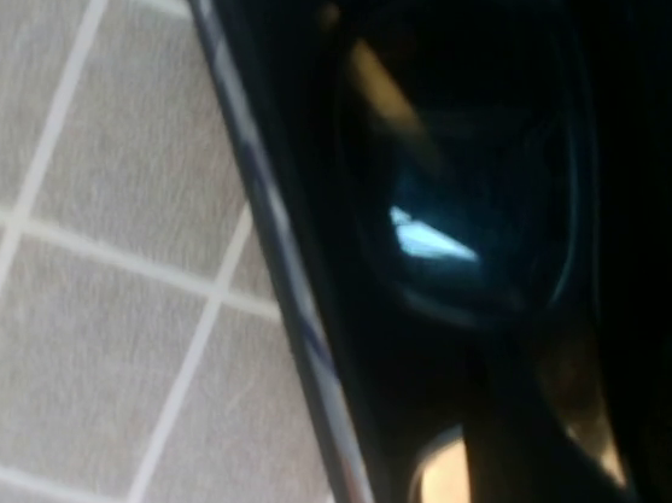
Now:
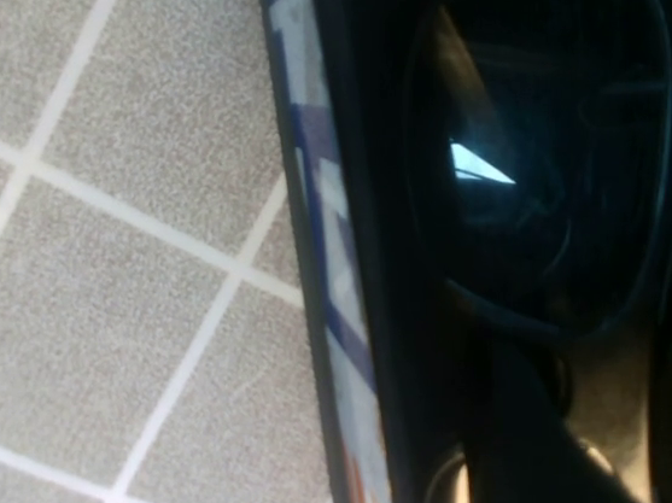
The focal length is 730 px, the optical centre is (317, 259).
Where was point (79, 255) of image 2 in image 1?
[72, 297]
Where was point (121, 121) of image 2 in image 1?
[96, 176]
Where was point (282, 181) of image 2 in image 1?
[247, 210]
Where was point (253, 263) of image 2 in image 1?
[230, 287]
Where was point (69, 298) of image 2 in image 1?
[69, 336]
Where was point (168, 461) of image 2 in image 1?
[174, 472]
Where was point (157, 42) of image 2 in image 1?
[120, 107]
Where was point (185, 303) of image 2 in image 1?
[172, 329]
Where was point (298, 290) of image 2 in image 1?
[275, 305]
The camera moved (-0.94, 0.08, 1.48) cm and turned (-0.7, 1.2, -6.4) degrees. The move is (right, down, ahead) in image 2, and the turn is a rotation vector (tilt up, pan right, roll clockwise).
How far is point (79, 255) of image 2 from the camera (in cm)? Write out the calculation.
In image 1: (72, 297)
Lens distortion: small
Without the rotation = (72, 297) rotated by (0.7, -1.2, 6.4) degrees = (53, 260)
Parallax in x = 53 − 79 = -26 px
Pixels from centre = 53 − 317 = -264 px
Depth = (focal length × move right − pixels from centre × move ahead) / parallax = (730 × (-0.94) − (-264) × 1.48) / (-26) = (-686.2 − (-390.72)) / (-26) = -295.48 / (-26) = 11.4 cm
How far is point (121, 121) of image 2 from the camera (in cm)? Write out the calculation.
In image 1: (96, 176)
Lens distortion: small
Without the rotation = (96, 176) rotated by (0.7, -1.2, 6.4) degrees = (90, 141)
Parallax in x = 90 − 121 = -31 px
Pixels from centre = 90 − 317 = -227 px
Depth = (focal length × move right − pixels from centre × move ahead) / parallax = (730 × (-0.94) − (-227) × 1.48) / (-31) = (-686.2 − (-335.96)) / (-31) = -350.24 / (-31) = 11.3 cm
